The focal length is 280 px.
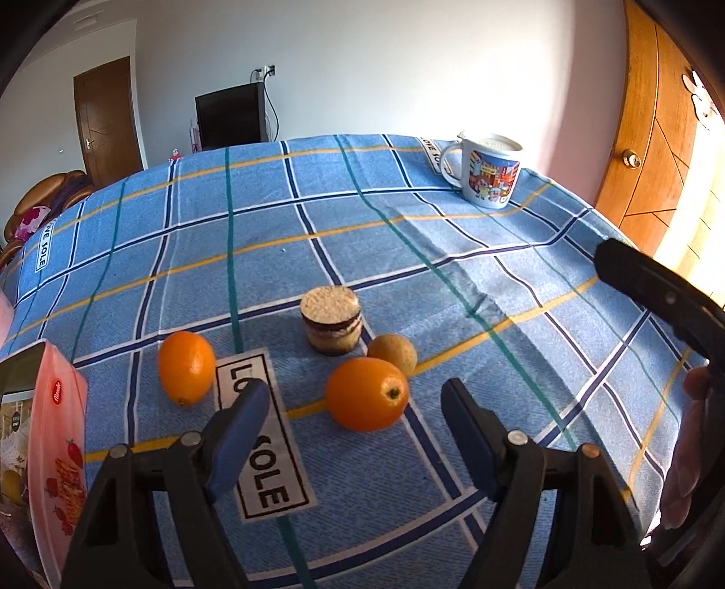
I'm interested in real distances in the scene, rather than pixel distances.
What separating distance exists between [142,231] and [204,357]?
0.751 feet

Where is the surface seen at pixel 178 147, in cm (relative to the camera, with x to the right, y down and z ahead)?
(-182.7, -169.6, 207.6)

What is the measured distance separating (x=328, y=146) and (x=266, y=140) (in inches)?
49.66

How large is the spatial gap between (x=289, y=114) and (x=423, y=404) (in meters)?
1.623

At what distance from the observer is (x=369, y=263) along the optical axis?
0.725 ft

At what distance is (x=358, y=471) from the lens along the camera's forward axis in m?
0.113

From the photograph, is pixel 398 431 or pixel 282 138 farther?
pixel 282 138

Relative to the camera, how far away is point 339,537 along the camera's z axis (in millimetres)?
90

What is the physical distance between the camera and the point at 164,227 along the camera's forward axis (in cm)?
24.7

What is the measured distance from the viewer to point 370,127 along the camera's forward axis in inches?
42.26

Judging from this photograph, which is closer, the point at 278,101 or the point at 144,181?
the point at 144,181

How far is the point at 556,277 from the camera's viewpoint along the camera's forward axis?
0.775 feet

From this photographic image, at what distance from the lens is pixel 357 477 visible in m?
0.111

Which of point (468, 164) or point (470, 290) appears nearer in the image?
point (470, 290)

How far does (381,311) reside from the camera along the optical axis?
18.5 centimetres

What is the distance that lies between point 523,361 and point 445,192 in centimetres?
28.7

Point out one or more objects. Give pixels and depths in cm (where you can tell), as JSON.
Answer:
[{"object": "small round layered cake", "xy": [331, 324], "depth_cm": 14.0}, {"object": "orange", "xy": [367, 393], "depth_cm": 10.8}, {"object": "small yellow-brown fruit", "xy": [393, 352], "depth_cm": 13.7}, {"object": "pink tin box", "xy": [56, 458]}, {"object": "blue checked tablecloth", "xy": [408, 253], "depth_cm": 23.3}, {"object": "printed mug", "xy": [490, 170], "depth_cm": 29.5}]

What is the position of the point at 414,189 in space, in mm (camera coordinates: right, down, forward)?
(82, -165, 346)
